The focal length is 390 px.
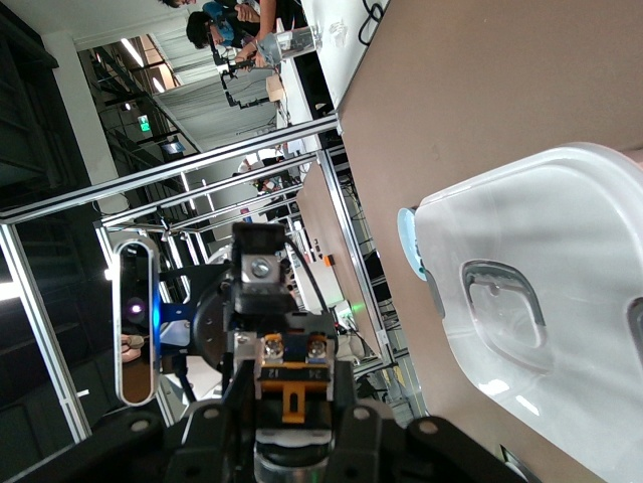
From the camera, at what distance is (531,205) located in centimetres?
25.2

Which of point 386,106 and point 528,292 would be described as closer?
point 528,292

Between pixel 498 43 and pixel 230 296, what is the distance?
18.31 inches

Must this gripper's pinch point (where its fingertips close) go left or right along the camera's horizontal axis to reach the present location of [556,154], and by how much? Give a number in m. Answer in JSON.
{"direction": "right", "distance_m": 0.145}

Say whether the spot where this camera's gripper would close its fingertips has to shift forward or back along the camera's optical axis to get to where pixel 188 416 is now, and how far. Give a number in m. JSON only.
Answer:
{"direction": "back", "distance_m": 0.041}

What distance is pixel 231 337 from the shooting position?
0.509 feet

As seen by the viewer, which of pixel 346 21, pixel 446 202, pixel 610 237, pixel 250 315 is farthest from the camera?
pixel 346 21

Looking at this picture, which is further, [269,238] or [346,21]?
[346,21]

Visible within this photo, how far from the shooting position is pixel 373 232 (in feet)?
4.637

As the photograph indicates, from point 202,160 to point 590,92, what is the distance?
1127 mm

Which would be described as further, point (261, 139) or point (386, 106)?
point (261, 139)

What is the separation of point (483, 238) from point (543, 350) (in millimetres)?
96

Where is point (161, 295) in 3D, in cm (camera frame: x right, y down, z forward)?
(-12.1, 3.9, 28.7)

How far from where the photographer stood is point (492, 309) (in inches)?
13.74

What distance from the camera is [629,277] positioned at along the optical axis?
7.83 inches

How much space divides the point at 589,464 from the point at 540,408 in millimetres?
50

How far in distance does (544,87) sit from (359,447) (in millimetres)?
448

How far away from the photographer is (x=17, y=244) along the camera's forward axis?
1266mm

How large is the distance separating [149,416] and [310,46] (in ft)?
4.642

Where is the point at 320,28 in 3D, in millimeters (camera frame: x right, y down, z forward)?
(-10, -670, 1210)

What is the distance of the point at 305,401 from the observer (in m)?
0.139

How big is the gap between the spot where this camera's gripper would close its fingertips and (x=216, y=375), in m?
0.131

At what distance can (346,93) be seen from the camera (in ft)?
3.868

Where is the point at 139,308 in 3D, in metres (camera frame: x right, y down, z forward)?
(-0.123, 0.043, 0.256)

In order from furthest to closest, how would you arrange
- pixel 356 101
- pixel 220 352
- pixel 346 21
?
pixel 356 101
pixel 346 21
pixel 220 352

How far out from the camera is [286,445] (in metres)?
0.135

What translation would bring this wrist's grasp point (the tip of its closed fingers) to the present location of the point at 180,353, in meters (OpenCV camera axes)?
(-0.089, 0.017, 0.104)
